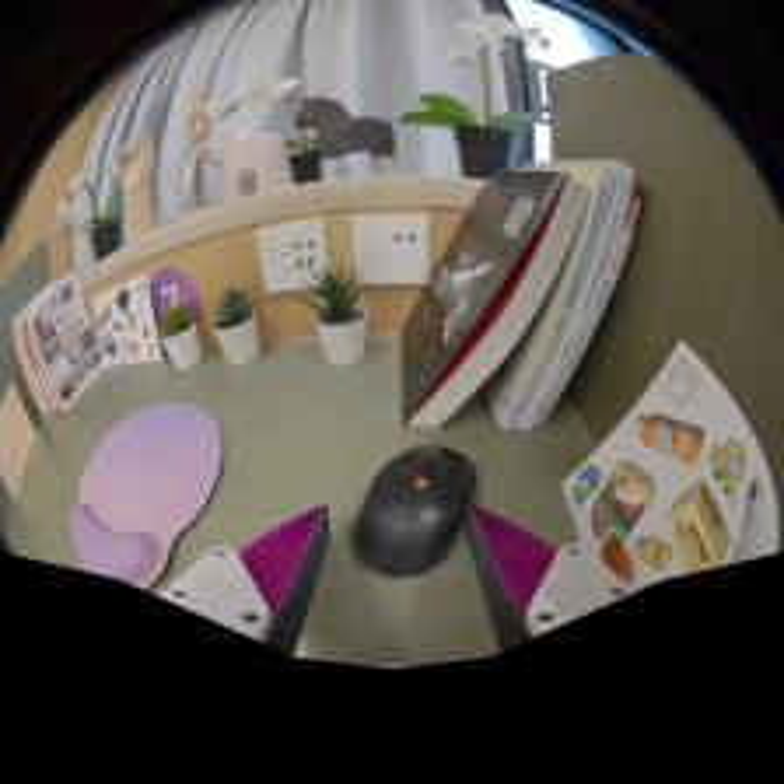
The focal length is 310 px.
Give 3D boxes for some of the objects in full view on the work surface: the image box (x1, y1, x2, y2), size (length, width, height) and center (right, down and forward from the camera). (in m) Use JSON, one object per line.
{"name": "black computer mouse", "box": [354, 444, 476, 578], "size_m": [0.084, 0.056, 0.052], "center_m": [0.016, 0.076, 0.183]}

